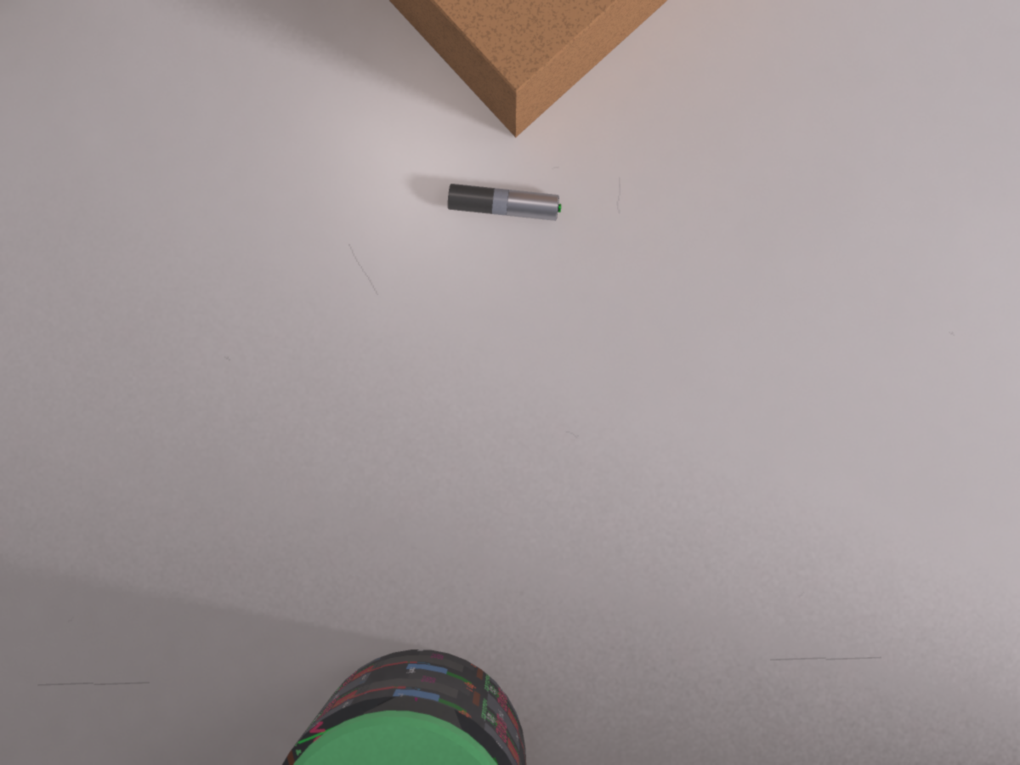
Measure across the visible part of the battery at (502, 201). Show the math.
Actual span ≈ 4.5 cm
Opposite edges: (448, 196), (560, 208)
Apparent span = √((560 − 448)² + (208 − 196)²) = 113 px
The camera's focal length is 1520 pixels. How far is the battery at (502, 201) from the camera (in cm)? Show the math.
Depth = focal length × actual span ÷ apparent span = 1520 × 4.5 ÷ 113 = 60.5 cm
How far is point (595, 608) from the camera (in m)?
0.606
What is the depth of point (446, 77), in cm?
61.7
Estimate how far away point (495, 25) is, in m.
0.540
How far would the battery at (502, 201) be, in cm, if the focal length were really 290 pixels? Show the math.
Depth = focal length × actual span ÷ apparent span = 290 × 4.5 ÷ 113 = 11.5 cm
